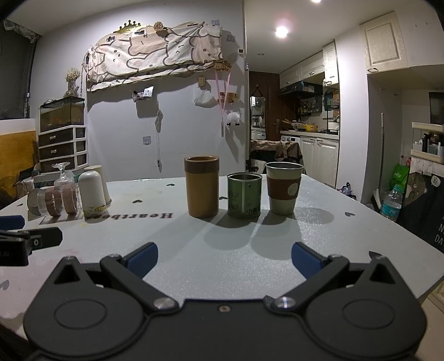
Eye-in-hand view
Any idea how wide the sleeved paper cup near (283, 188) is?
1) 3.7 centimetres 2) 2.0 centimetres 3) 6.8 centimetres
3
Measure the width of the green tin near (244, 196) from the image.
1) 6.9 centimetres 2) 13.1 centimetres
1
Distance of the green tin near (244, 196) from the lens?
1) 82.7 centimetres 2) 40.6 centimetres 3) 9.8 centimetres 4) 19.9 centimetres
2
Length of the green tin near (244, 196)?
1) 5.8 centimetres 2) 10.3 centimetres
2
